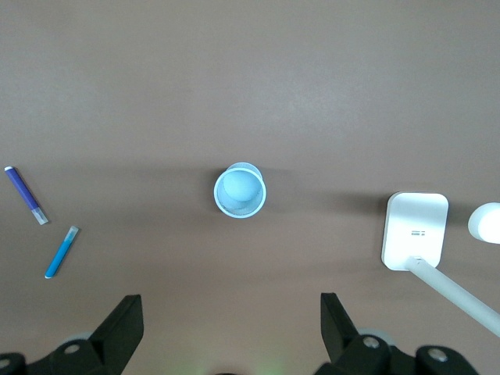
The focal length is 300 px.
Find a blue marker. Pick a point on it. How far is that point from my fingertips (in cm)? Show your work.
Where the fingertips would meet: at (231, 298), depth ≈ 16.4 cm
Blue marker: at (11, 171), depth ≈ 60.1 cm
Forward = object depth - fingertip depth = 60.1 - 16.4 = 43.7 cm
Right of the fingertips ≈ -47.2 cm
Down from the fingertips ≈ -9.4 cm
Distance = √(forward² + right² + down²) = √(43.7² + (-47.2)² + (-9.4)²) = 65.0 cm
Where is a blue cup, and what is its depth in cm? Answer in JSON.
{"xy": [240, 193], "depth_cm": 60.3}
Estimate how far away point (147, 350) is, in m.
0.692
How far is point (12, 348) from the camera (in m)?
0.694
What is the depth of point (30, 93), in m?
0.580
